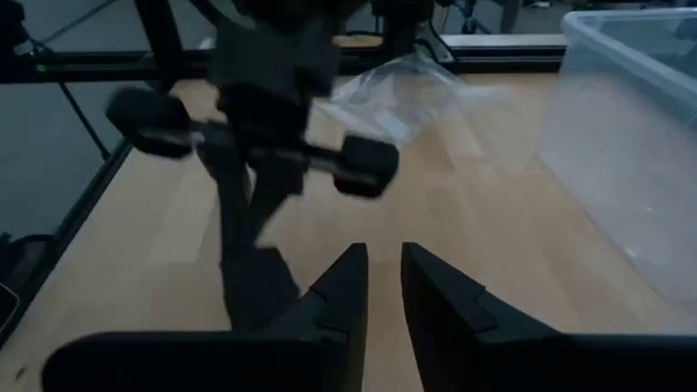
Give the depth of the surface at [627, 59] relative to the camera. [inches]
10.8 in from the camera.
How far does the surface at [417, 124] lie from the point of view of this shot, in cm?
Maybe 46.1 cm.
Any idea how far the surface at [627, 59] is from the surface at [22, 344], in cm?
About 48.9 cm.
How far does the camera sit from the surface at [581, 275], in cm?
That's 29.8 cm.
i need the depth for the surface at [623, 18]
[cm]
About 34.8 cm from the camera.
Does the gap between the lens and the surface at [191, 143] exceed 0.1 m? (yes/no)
Yes
